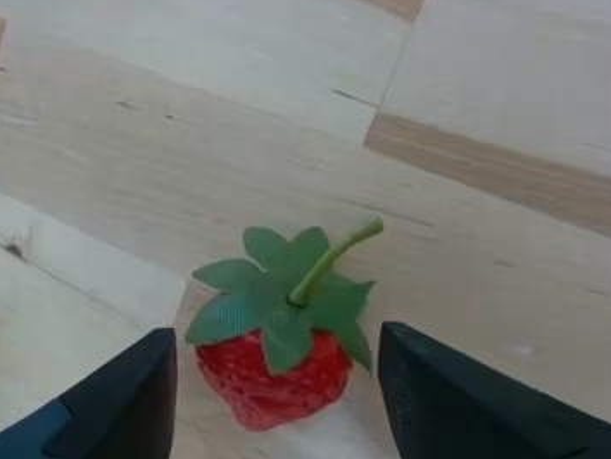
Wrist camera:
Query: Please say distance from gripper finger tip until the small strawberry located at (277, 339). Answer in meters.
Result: 0.007 metres
